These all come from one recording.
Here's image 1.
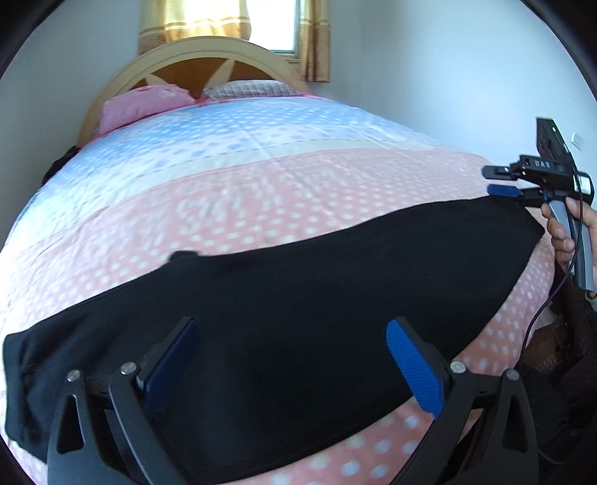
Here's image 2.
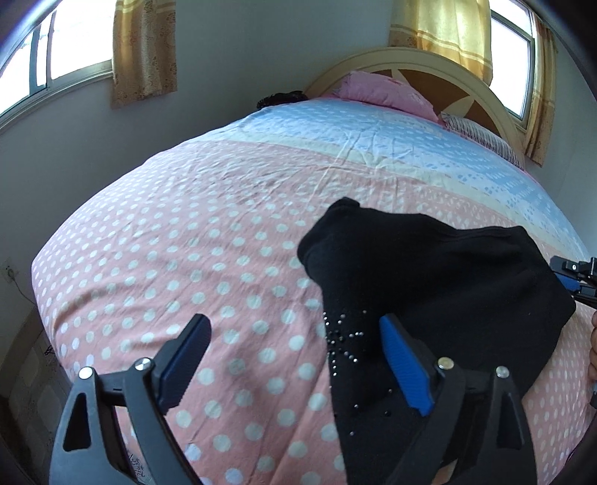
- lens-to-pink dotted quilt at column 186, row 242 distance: 0.183 m
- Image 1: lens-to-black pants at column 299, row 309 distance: 0.155 m
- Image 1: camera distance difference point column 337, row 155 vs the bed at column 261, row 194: 0.112 m
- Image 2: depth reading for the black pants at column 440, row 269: 0.129 m
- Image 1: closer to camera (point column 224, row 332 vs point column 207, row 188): point column 224, row 332
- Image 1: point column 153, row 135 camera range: 0.598 m
